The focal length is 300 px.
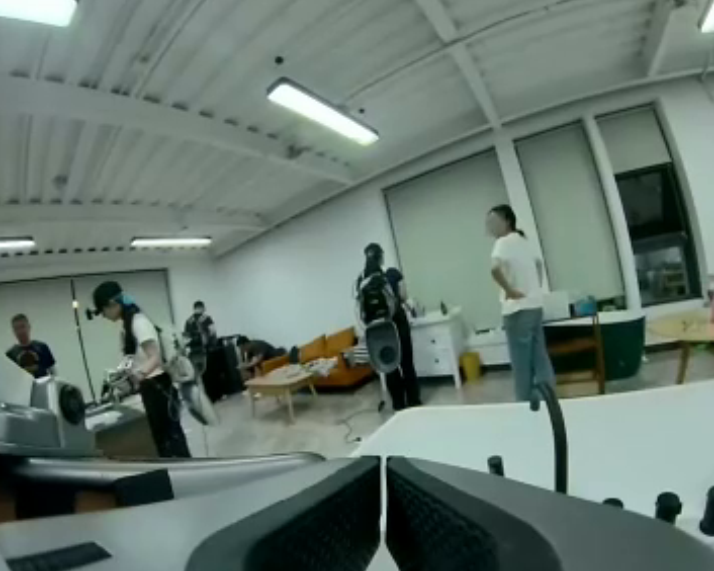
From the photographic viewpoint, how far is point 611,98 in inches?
88.83

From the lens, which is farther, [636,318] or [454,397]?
[454,397]

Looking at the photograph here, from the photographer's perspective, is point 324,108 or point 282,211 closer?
point 324,108

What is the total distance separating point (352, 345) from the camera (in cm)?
397.4

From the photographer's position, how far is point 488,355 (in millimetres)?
3122

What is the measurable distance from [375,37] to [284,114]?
3.342ft

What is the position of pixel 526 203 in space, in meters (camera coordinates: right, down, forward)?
(1.771, -0.893, 2.892)

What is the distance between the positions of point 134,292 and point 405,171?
4.628 m

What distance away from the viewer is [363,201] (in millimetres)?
3938

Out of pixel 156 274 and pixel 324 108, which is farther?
pixel 156 274

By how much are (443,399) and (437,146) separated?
2.661m

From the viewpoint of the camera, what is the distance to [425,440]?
3.804 ft

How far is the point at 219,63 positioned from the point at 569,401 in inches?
105.19

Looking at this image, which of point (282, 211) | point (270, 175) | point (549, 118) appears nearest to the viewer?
point (549, 118)

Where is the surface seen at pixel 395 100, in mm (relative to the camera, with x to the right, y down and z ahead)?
(317, -1683, 2547)

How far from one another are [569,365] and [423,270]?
77.59 inches

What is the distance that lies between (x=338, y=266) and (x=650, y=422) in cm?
376.0

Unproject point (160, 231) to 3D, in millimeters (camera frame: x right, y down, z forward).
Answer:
(-2854, -800, 4113)

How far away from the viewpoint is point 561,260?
278.2 cm

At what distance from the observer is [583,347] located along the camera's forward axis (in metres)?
1.815

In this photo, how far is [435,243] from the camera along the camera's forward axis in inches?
139.06

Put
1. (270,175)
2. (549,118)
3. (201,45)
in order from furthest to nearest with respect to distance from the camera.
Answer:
(270,175) → (549,118) → (201,45)

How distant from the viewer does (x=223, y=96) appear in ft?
6.768
